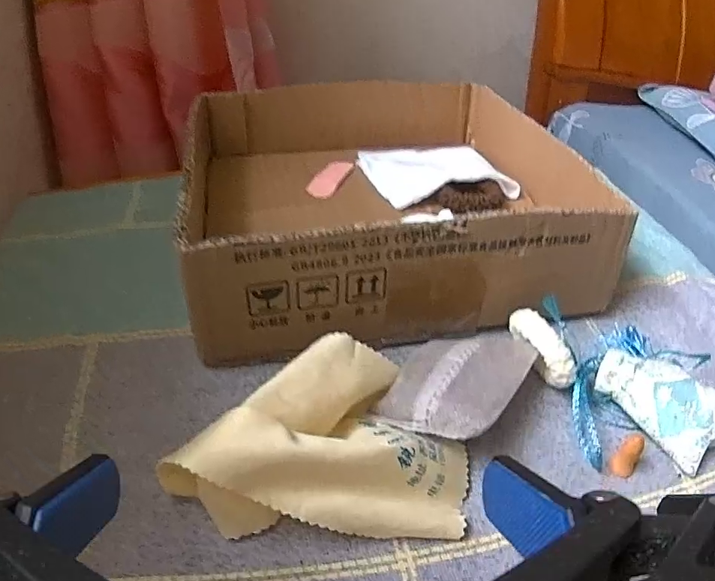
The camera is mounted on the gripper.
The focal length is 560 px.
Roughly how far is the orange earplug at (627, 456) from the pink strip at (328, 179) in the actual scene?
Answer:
0.293 metres
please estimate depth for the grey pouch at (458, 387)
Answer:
0.243 metres
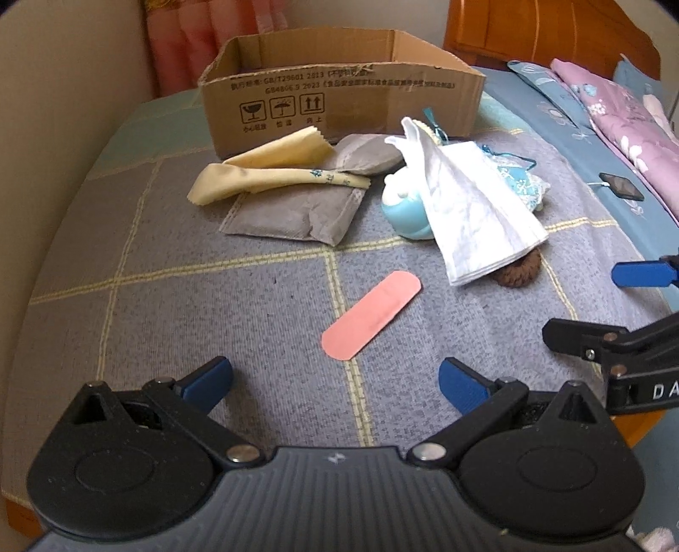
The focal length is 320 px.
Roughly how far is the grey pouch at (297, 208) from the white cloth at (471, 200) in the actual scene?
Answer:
0.106 metres
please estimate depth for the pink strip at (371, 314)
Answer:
0.166 metres
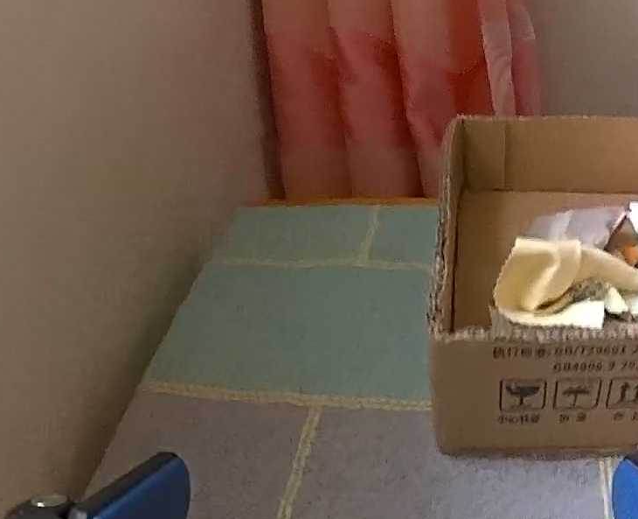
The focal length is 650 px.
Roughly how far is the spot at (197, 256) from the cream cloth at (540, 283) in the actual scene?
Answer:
0.291 metres
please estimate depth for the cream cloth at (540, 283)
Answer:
0.314 metres
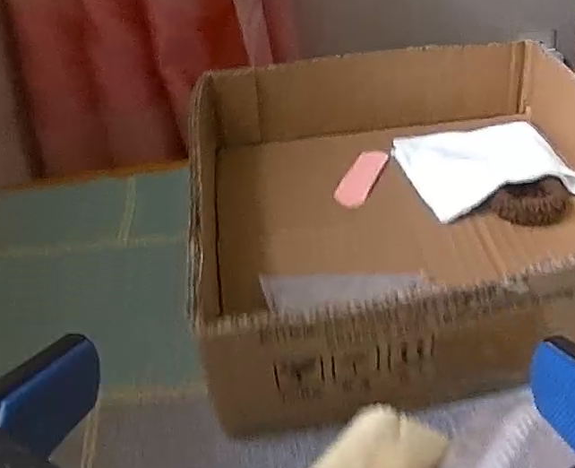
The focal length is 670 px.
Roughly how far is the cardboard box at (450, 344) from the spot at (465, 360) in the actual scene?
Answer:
0.015 metres
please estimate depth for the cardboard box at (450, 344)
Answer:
0.278 metres
